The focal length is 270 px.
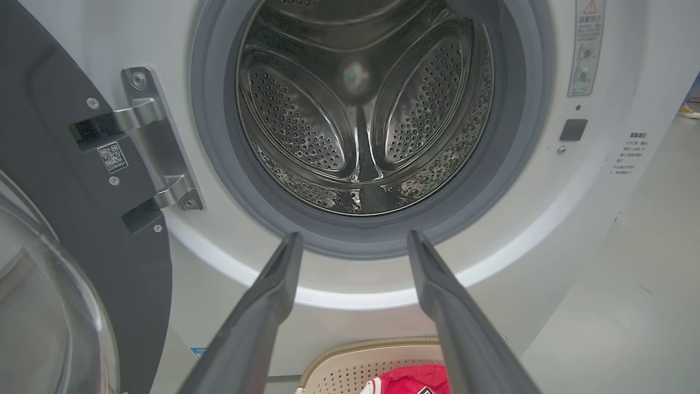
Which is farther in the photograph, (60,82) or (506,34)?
(506,34)

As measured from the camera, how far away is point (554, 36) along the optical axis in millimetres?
202

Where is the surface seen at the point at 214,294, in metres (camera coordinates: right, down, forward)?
(-0.179, 0.109, 0.347)

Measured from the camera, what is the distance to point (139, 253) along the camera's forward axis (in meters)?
0.220

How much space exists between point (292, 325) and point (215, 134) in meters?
0.271

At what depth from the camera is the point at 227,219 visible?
0.295m

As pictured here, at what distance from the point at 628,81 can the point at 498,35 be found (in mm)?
116

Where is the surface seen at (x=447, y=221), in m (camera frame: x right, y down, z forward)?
(0.108, 0.011, 0.298)

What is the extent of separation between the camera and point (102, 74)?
0.200 m

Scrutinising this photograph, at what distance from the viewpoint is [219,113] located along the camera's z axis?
234 mm

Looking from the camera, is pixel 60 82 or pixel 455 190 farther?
pixel 455 190

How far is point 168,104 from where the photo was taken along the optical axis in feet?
0.733

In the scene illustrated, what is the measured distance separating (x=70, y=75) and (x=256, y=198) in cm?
16.7

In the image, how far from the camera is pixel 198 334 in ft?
1.336

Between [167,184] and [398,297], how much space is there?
0.300 meters

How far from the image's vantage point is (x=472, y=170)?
0.293m

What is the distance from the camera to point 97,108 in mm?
180

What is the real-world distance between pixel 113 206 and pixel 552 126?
380 mm

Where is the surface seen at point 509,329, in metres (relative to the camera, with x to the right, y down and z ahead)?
(0.254, 0.188, 0.417)

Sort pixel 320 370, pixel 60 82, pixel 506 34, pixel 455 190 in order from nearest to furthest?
pixel 60 82 → pixel 506 34 → pixel 455 190 → pixel 320 370

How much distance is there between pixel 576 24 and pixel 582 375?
77.2 cm

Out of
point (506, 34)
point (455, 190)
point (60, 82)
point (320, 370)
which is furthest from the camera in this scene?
point (320, 370)
